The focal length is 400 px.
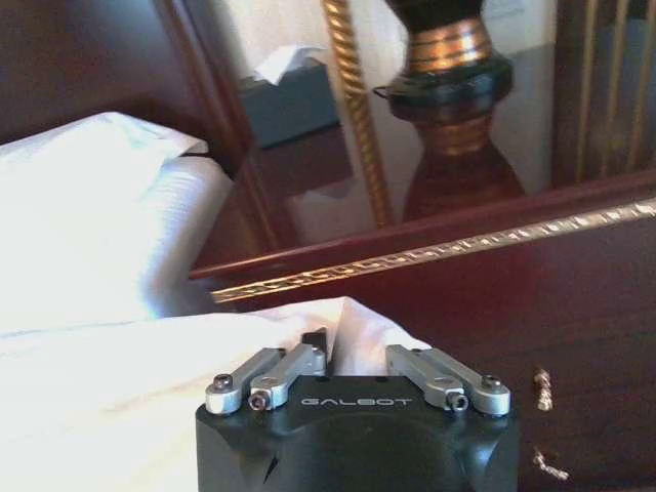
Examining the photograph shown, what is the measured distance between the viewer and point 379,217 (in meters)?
0.357

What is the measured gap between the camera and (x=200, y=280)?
371mm

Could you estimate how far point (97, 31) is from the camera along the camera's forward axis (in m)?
0.664

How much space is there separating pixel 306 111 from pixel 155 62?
331 millimetres

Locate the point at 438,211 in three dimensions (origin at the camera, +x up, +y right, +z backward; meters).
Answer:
(0.032, 0.098, -0.340)

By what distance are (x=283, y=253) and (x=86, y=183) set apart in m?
0.339

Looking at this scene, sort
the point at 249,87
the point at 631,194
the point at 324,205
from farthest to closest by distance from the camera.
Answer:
the point at 249,87
the point at 324,205
the point at 631,194

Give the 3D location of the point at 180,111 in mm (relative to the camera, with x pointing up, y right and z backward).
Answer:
(255, -260, -736)

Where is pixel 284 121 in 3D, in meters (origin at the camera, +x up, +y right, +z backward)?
(0.178, -0.052, -0.557)

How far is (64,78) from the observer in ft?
2.312

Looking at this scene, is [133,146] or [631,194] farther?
[133,146]

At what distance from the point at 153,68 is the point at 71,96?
16.8cm

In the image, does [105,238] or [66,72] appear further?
[66,72]

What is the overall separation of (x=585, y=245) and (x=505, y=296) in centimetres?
7.9

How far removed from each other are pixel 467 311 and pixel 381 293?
9.0 centimetres

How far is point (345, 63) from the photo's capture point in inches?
28.07

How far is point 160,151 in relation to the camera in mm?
650

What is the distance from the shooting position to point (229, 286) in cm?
37.4

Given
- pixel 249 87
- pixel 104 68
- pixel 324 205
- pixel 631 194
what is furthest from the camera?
pixel 104 68

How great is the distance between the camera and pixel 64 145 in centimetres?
54.4

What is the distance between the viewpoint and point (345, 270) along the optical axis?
357mm

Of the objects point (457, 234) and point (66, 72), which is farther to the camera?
point (66, 72)

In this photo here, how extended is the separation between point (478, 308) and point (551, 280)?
0.069 meters
